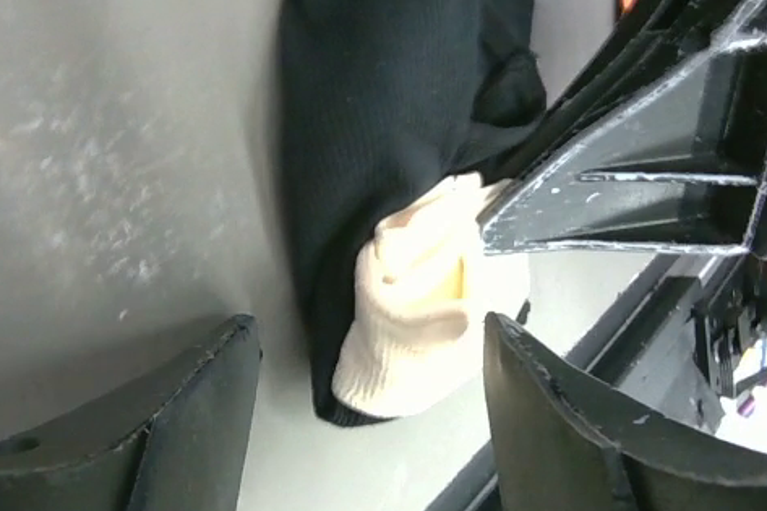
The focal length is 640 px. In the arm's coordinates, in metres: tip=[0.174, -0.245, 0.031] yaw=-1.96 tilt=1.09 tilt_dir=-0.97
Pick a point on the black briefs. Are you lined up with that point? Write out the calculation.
Black briefs: pixel (386, 70)
Where the gripper would land if lowered vertically: (355, 327)
Error right in the picture ≈ 0.004 m
Error up in the picture ≈ 0.060 m
Picture right, in the arm's axes = (cos(yaw), sin(yaw)) = (cos(-1.96), sin(-1.96)) = (-0.379, -0.925)
Picture up, in the arm's axes = (-sin(yaw), cos(yaw)) = (0.925, -0.379)
Move = error right × picture right + error up × picture up = 0.004 × (-0.379, -0.925) + 0.060 × (0.925, -0.379) = (0.054, -0.026) m
Target = tip + move = (0.174, -0.245) + (0.054, -0.026) = (0.228, -0.271) m
Length of the move = √(0.054² + (-0.026)²) = 0.060 m
Lined up (within 0.02 m)? 0.060 ≥ 0.02, so no
